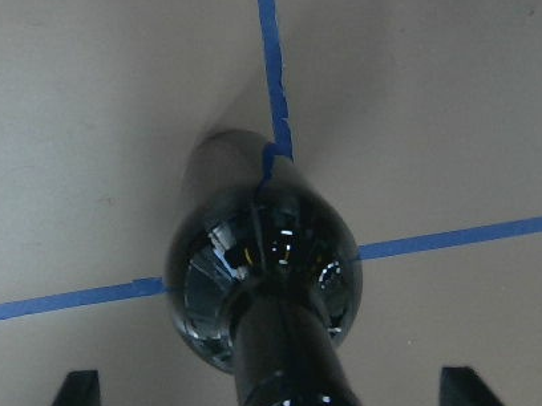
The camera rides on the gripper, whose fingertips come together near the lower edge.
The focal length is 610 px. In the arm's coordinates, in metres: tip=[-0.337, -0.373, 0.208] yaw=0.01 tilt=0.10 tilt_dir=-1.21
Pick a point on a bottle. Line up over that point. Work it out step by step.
Bottle: pixel (263, 277)
Spot straight below the gripper: (266, 388)
Error right in the image: about 0.003 m
Error up in the image: about 0.015 m
Image right, in the arm's axes = (cos(yaw), sin(yaw)) = (cos(0.01), sin(0.01)) = (1.000, 0.010)
Image up, in the arm's axes = (-sin(yaw), cos(yaw)) = (-0.010, 1.000)
Move = error right * image right + error up * image up = 0.003 * (1.000, 0.010) + 0.015 * (-0.010, 1.000) = (0.003, 0.015) m
New position = tip + move = (-0.337, -0.373) + (0.003, 0.015) = (-0.334, -0.358) m
Length of the move = sqrt(0.003^2 + 0.015^2) = 0.015 m
Lined up before the move (within 0.02 m)? 0.015 < 0.02, so yes
